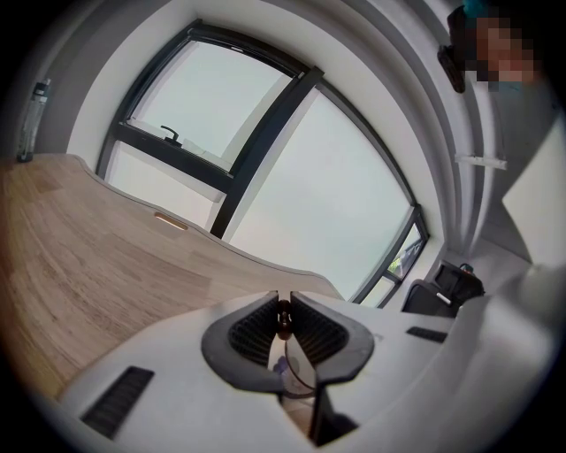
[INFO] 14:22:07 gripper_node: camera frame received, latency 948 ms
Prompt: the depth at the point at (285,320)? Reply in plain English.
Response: The distance from the camera to the point at (285,320) is 8.8 cm.

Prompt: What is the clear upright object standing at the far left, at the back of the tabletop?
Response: It looks like a clear bottle with a dark top.

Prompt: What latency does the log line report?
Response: 948 ms

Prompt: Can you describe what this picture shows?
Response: A fisheye view from a gripper with dark jaws shows a wood-look tabletop beside dark-framed windows, with a blurred-out patch in the upper right corner.

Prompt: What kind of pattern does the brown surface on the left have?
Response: It has a wood-grain pattern made up of plank-like strips.

